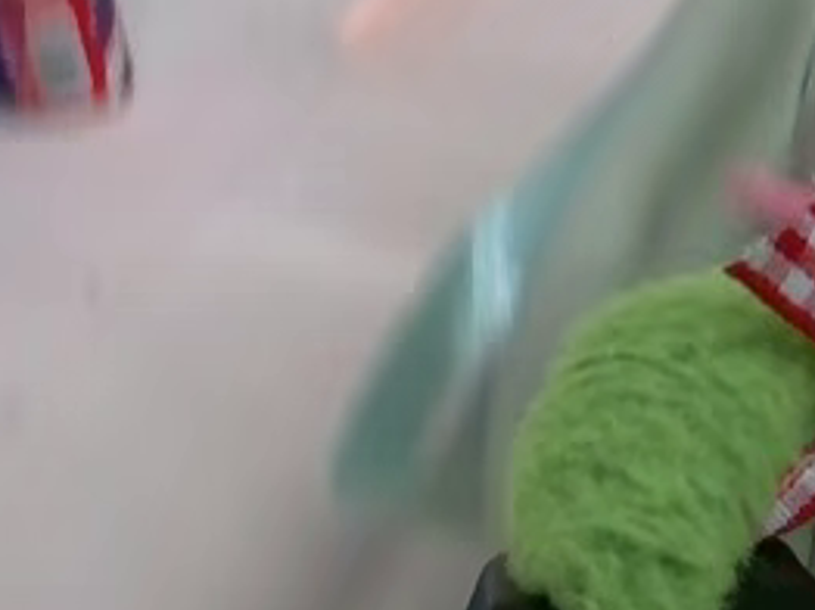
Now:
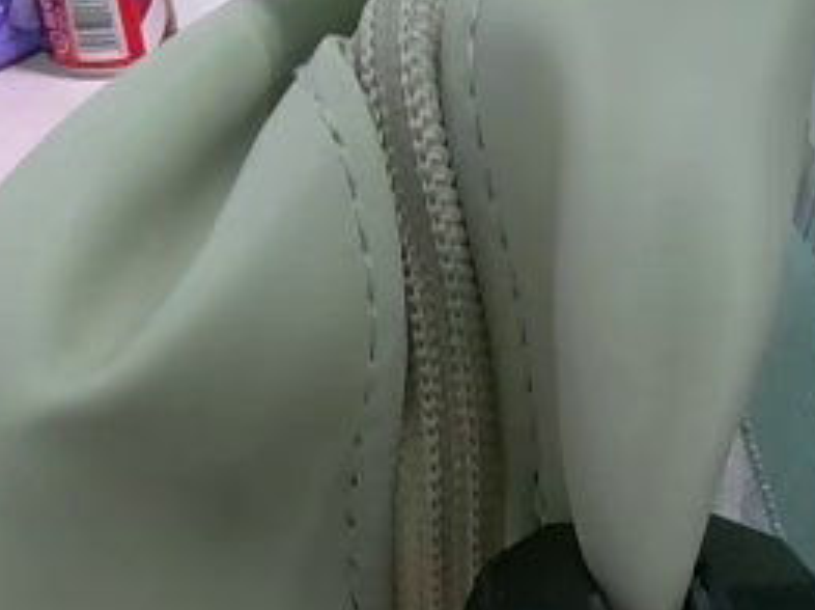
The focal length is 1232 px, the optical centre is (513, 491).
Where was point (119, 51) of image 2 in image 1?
[86, 98]
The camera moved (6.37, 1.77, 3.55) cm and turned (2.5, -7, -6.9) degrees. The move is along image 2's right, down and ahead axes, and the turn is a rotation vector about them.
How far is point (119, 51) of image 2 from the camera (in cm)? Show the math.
Same point in image 1: (86, 98)
Lens distortion: small
Without the rotation = (86, 98) rotated by (-2.5, 7, 6.9) degrees = (297, 130)
Shift in x = 297 - 119 = 178 px
Pixels from centre = 297 - 513 = -216 px
Depth = (focal length * move right - pixels from centre * move ahead) / shift = (1232 * 6.37 - (-216) * 3.55) / 178 = (7847.84 - (-766.8)) / 178 = 8614.64 / 178 = 48.4 cm
